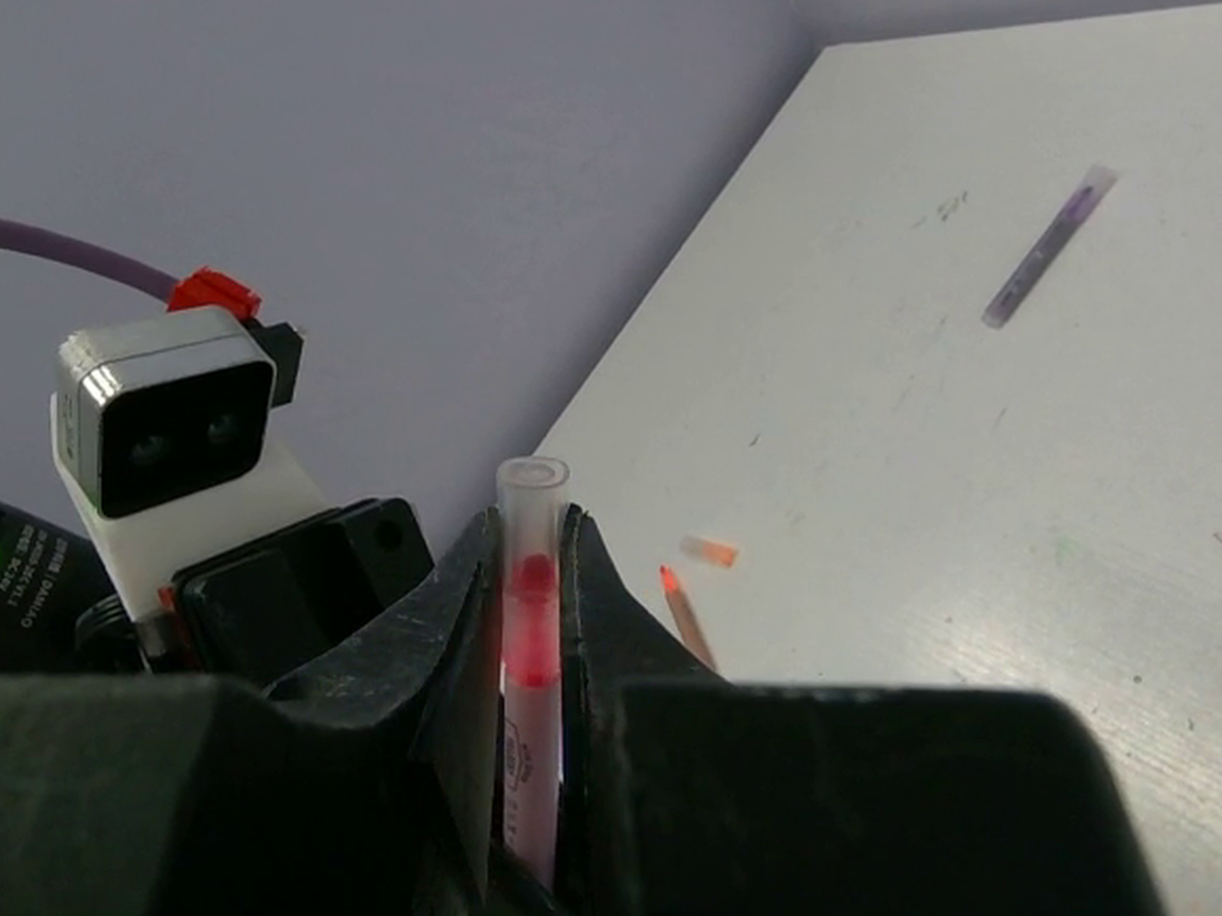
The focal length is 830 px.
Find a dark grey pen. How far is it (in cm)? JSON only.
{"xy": [1092, 188], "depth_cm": 51.7}
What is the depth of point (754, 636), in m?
0.513
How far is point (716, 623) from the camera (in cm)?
53.6
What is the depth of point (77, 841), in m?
0.030
